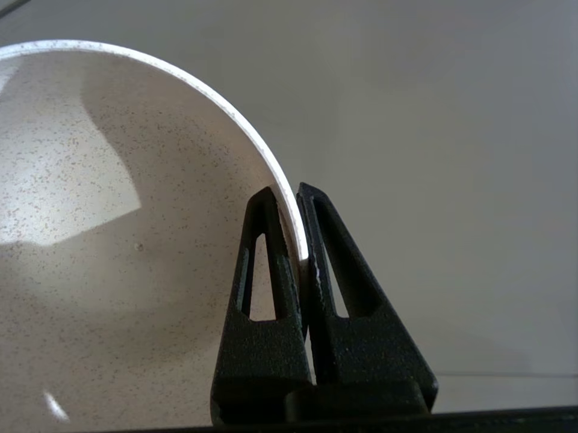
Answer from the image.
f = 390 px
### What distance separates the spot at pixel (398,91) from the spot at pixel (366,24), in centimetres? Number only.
3.3

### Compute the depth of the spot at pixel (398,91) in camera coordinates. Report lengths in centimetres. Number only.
18.9

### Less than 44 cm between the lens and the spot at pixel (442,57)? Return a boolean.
true

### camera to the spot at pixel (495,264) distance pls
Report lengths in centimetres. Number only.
23.0

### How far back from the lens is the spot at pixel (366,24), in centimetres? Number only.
17.7

